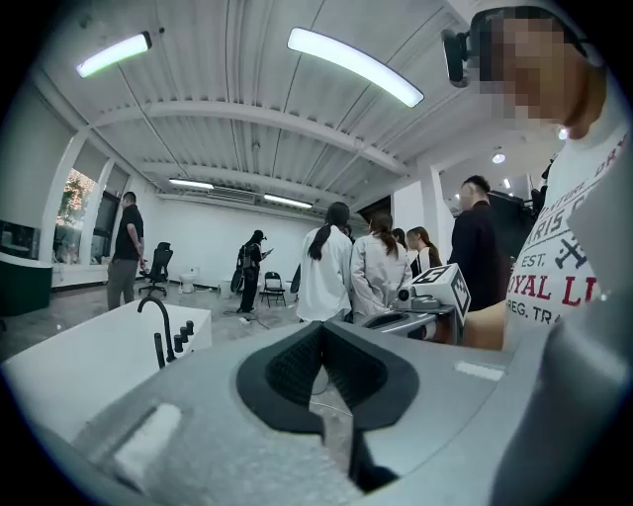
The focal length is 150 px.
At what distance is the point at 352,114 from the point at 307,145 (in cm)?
90.3

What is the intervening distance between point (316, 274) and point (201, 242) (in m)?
4.292

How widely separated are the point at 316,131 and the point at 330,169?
1.112 meters

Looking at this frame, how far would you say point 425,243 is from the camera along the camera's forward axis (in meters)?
1.167

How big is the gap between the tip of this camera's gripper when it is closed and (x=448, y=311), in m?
0.158

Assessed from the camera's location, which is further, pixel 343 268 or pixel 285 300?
pixel 285 300

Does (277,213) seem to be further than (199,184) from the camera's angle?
Yes

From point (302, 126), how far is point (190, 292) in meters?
4.315

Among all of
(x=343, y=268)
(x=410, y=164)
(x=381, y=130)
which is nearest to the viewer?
(x=343, y=268)

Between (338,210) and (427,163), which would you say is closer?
(338,210)

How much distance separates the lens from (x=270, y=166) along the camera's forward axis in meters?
2.752

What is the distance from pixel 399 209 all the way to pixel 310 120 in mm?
2195

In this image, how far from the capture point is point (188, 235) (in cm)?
351.3

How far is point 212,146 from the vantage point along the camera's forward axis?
2.032 m

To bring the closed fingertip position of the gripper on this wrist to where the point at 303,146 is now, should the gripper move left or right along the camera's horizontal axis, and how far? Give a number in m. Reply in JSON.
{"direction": "left", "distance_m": 0.254}

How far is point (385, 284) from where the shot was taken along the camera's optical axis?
941 mm

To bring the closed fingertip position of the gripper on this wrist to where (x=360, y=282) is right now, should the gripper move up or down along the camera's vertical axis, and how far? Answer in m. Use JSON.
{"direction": "down", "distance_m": 0.167}

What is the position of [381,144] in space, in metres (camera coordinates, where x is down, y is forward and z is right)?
(-1.550, 1.872, 0.939)

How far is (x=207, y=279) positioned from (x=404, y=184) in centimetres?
532.7

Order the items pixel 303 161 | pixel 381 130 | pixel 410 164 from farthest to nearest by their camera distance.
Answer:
1. pixel 303 161
2. pixel 410 164
3. pixel 381 130

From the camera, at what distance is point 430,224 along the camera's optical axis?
68.97 inches

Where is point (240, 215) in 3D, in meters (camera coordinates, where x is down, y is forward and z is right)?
(-0.973, 4.136, -2.323)

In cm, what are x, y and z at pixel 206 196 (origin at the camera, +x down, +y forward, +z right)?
(-149.3, 355.4, -320.1)

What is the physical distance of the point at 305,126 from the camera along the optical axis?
5.150 feet

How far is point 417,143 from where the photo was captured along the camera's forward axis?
1664 millimetres

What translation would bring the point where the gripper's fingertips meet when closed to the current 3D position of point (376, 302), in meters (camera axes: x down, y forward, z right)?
(0.305, 0.799, 0.371)

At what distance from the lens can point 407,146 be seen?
1.773 meters
